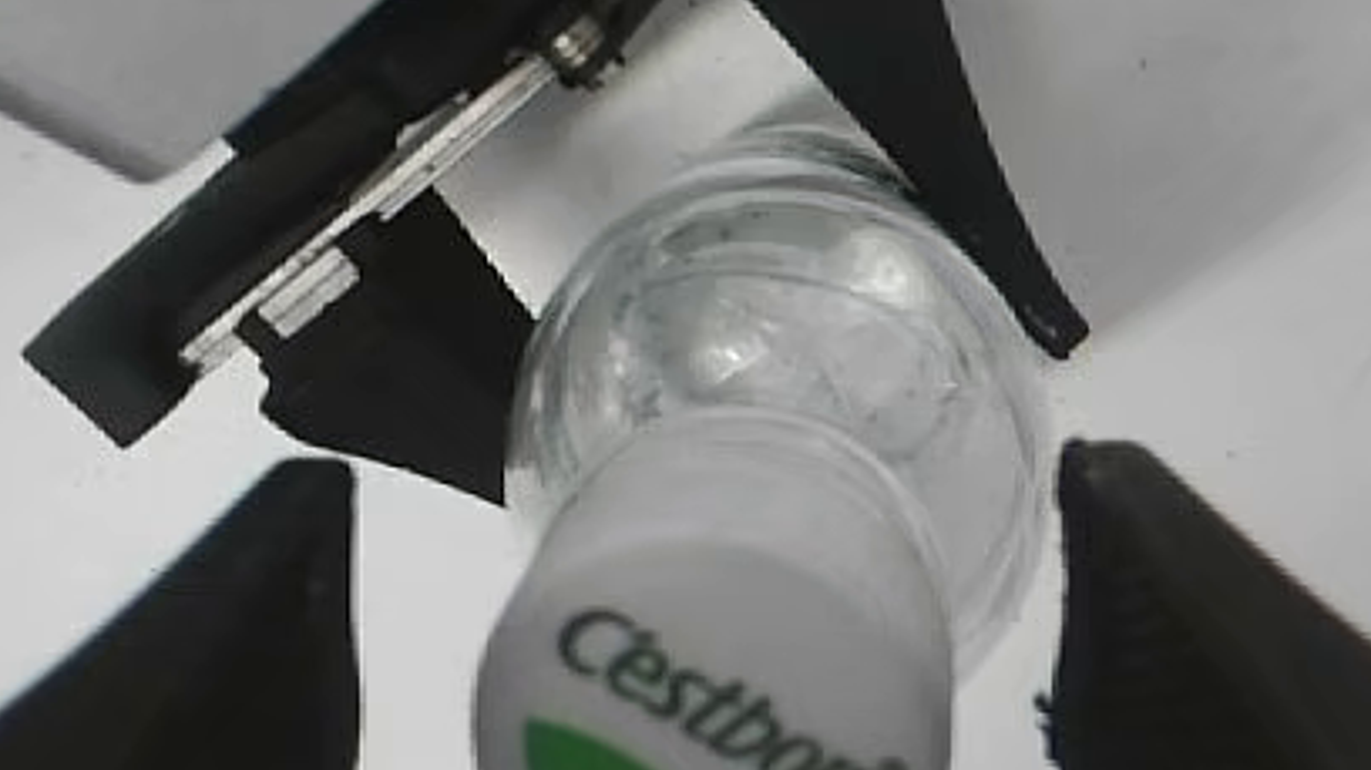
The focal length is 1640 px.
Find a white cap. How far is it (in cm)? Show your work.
Position in the image: (720, 667)
Opposite edges: (478, 689), (952, 689)
Apparent size = 952 − 478 = 474 px
Physical size ≈ 3.2 cm
Distance = focal length × physical size / apparent size = 1640 × 3.2 / 474 = 11.1 cm
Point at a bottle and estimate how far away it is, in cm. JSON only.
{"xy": [777, 469], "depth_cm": 11.6}
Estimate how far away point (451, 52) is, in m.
0.18
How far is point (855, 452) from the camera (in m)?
0.13
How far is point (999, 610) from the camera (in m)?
0.17
